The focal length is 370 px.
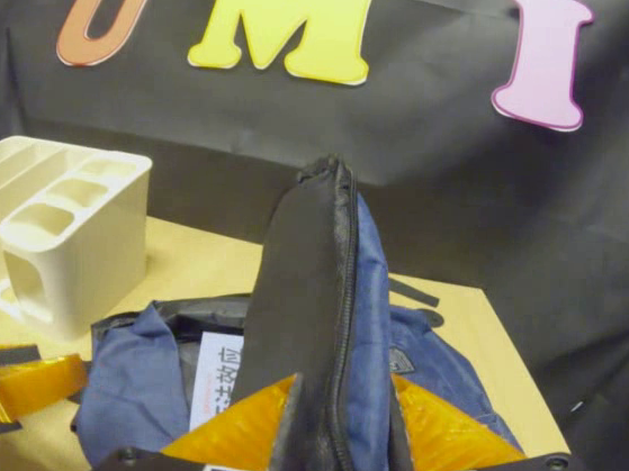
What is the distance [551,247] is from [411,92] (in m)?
0.398

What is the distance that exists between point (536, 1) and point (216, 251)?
2.536 feet

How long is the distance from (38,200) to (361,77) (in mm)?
523

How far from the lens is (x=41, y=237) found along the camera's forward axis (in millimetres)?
351

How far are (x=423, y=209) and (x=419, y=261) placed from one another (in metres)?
0.118

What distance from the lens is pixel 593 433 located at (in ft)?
1.807

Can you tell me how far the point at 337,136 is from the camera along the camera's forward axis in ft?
1.953

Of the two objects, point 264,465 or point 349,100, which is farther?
point 349,100

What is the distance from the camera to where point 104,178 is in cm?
44.1

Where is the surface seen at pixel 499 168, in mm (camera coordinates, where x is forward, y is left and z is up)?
(548, -302, 131)

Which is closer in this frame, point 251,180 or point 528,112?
point 528,112

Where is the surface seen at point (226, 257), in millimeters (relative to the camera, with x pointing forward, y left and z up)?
(642, 155, -43)

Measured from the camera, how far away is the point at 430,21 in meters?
0.504

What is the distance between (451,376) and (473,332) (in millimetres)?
219

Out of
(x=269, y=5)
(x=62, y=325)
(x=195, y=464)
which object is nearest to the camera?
(x=195, y=464)

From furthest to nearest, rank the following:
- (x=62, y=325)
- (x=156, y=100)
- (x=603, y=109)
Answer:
(x=156, y=100)
(x=603, y=109)
(x=62, y=325)

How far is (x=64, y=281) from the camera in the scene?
1.076ft

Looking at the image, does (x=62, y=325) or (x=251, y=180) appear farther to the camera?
(x=251, y=180)

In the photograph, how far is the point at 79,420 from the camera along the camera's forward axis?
0.234m

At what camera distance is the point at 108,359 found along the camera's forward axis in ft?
1.037

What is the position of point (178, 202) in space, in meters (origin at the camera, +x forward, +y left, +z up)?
(0.704, 0.273, 0.076)

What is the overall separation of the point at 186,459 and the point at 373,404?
0.063 meters

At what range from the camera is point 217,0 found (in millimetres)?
568
